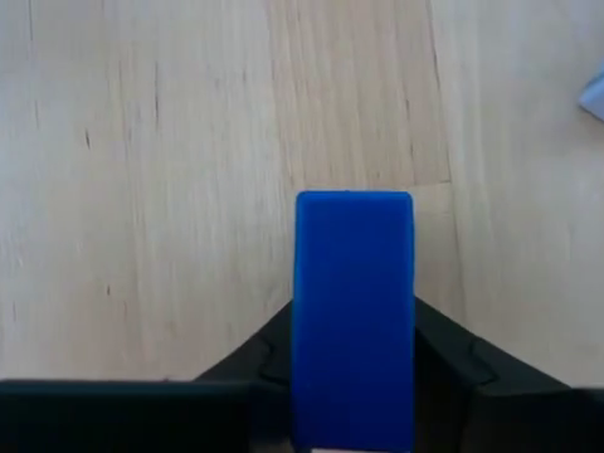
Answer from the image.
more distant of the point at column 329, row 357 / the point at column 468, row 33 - The point at column 468, row 33.
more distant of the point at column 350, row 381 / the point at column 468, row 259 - The point at column 468, row 259.
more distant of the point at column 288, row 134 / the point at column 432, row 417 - The point at column 288, row 134.
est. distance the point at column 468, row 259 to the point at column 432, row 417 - 5.2 centimeters.
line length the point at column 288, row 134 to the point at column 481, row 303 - 7.2 centimeters.
